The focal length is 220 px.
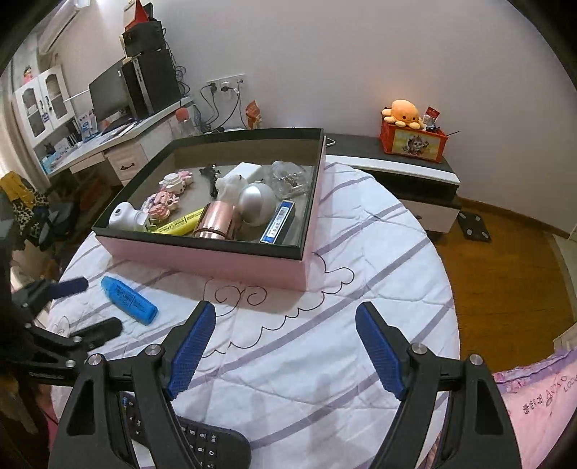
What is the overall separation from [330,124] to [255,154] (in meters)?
0.971

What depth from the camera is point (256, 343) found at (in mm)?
169

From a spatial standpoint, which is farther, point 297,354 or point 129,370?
point 297,354

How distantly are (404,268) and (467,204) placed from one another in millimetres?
1592

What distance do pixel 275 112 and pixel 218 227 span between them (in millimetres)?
1168

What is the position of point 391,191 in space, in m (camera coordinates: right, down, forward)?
(0.499, -0.260, 0.932)

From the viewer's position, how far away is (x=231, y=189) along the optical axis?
0.228 metres

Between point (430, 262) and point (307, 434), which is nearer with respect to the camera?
point (307, 434)

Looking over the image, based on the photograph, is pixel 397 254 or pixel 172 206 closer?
pixel 397 254

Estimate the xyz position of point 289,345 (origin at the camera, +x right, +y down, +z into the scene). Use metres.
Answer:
(0.004, 0.079, 0.166)

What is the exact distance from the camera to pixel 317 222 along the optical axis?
0.248 meters

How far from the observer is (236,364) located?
15.9 centimetres

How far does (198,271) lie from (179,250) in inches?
1.34

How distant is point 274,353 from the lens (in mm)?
163

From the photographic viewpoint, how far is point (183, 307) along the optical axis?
0.648 feet

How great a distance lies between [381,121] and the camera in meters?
1.000

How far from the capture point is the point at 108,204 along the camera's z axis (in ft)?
5.656

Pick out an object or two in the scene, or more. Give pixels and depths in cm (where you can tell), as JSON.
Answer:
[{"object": "rose-gold cylinder", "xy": [214, 224], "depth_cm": 20.1}, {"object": "silver ball", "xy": [257, 202], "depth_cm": 22.3}, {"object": "black remote control", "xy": [202, 442]}, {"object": "round table", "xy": [379, 288], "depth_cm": 18.7}]
